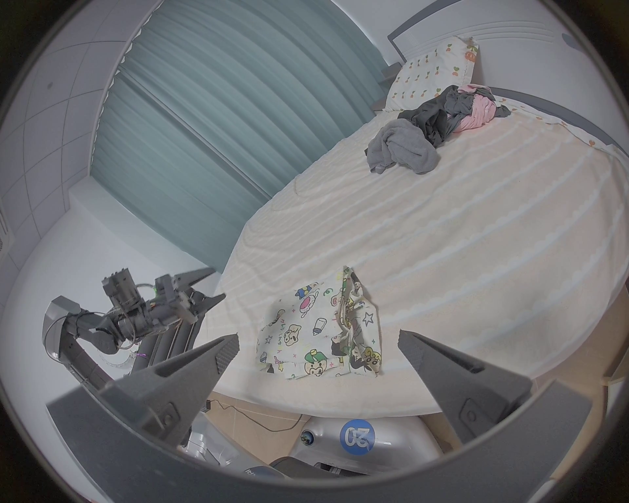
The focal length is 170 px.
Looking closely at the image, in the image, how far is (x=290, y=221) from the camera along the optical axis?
0.840m

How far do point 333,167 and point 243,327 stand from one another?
0.891m

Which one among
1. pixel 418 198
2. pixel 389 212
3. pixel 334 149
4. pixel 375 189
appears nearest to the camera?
pixel 418 198

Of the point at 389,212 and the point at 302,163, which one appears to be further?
the point at 302,163

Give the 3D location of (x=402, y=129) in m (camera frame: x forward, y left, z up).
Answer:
(0.385, -0.253, 0.349)

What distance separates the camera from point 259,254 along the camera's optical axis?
0.872 metres

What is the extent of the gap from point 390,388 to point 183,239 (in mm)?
2770

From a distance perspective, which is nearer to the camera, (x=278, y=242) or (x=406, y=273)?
(x=406, y=273)

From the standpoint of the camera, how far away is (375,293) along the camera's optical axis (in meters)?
0.314

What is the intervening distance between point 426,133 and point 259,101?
1440 millimetres

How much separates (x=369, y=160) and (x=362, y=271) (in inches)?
18.22

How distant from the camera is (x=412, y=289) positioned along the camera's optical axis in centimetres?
26.7

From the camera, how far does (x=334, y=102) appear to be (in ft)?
3.762

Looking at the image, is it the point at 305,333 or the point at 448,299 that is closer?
the point at 448,299

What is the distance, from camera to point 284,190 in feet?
4.493

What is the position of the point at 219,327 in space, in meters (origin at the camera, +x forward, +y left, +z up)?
(0.715, 0.460, -0.369)

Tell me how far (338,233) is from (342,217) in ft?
0.230

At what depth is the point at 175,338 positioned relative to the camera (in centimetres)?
158.8

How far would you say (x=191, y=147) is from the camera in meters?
1.298

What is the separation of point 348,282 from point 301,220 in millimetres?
463

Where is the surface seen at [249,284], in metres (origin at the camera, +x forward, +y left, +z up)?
(0.749, 0.302, -0.151)

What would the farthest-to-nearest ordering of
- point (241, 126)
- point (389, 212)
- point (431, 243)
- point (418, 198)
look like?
1. point (241, 126)
2. point (389, 212)
3. point (418, 198)
4. point (431, 243)

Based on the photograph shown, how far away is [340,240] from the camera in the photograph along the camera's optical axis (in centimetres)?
47.8
